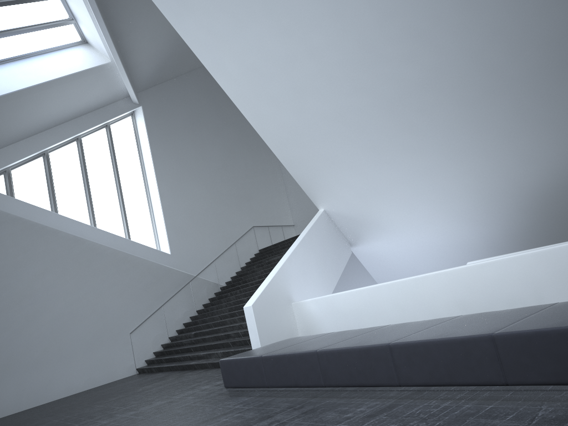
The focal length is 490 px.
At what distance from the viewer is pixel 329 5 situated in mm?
8820

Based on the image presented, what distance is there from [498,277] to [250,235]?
1487cm

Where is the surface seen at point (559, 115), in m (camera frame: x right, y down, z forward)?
(4.85, -1.72, 8.66)

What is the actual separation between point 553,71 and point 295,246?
7.43 m

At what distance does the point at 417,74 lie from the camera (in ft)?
30.5

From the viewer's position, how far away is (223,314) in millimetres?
15339

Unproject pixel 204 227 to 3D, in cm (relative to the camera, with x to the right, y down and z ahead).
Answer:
(-318, 59, 1982)

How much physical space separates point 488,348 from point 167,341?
46.3 ft

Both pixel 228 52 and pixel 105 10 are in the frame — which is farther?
pixel 105 10

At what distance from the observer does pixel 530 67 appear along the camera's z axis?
811cm

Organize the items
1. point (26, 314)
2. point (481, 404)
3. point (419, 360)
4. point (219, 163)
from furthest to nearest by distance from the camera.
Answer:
point (219, 163), point (26, 314), point (419, 360), point (481, 404)

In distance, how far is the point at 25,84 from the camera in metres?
13.2

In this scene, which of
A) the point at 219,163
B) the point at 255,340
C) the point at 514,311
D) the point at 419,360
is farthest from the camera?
the point at 219,163

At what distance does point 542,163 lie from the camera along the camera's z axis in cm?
985

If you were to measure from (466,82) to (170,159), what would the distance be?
42.6 feet

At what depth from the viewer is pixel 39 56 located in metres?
14.2

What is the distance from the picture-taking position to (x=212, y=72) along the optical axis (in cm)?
1219

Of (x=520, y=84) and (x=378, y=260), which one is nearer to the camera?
(x=520, y=84)

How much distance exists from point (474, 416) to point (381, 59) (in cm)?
709

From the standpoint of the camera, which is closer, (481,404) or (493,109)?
(481,404)

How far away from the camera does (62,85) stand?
14431mm

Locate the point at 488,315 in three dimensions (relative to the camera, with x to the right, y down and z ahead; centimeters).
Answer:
(224, 113, 540)

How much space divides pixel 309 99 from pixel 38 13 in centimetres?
796
